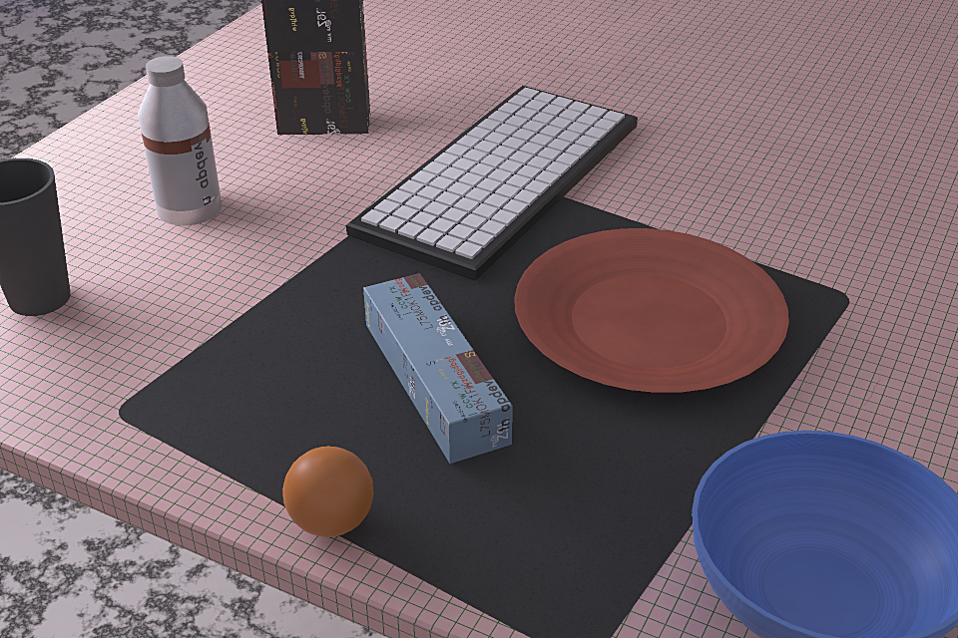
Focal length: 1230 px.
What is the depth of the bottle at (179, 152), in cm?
105.0
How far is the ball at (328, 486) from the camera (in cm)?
76.0
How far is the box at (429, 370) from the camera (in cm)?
89.5
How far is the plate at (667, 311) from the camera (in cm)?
93.3
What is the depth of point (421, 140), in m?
1.19
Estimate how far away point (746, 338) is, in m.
0.92
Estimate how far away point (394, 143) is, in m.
1.18
